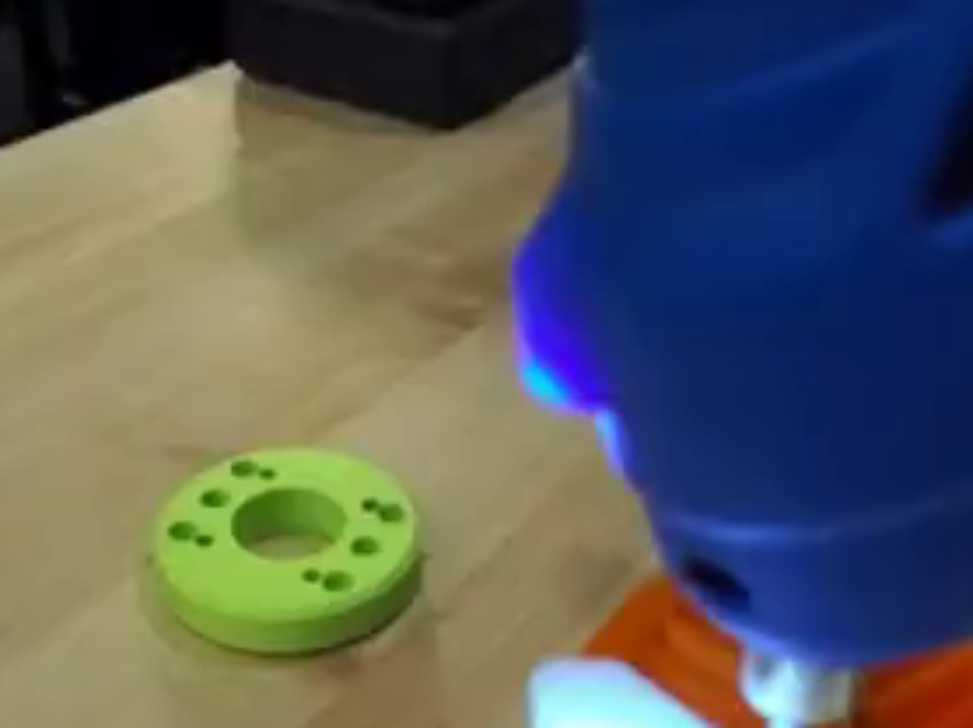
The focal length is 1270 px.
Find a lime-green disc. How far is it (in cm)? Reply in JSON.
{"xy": [285, 547], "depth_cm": 44.1}
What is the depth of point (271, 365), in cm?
53.9
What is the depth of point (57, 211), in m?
0.644
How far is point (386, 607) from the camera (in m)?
0.411
